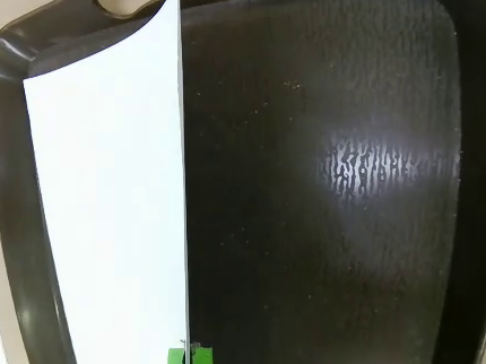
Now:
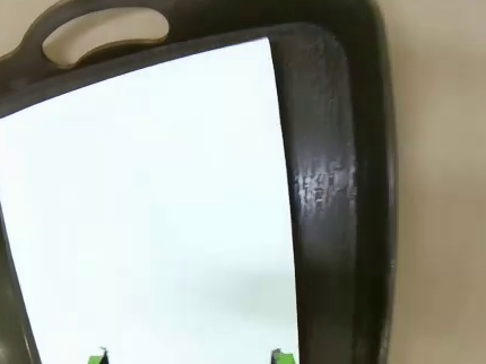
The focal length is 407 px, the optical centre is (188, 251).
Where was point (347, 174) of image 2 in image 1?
[451, 164]
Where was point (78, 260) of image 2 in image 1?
[125, 238]
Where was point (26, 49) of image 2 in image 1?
out of view
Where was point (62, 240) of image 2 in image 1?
[108, 214]
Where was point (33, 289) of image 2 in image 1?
[70, 266]
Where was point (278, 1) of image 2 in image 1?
out of view
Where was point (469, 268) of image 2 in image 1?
out of view
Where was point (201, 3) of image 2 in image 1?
out of view
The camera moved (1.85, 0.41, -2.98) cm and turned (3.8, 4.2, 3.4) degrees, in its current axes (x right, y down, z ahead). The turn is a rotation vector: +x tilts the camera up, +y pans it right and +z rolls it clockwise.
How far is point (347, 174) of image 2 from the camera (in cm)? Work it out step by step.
In image 1: (451, 164)
Lens distortion: too large to triangulate
Depth: about 17.1 cm
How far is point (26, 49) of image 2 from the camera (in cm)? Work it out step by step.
In image 1: out of view, so can't triangulate
Depth: about 20.8 cm
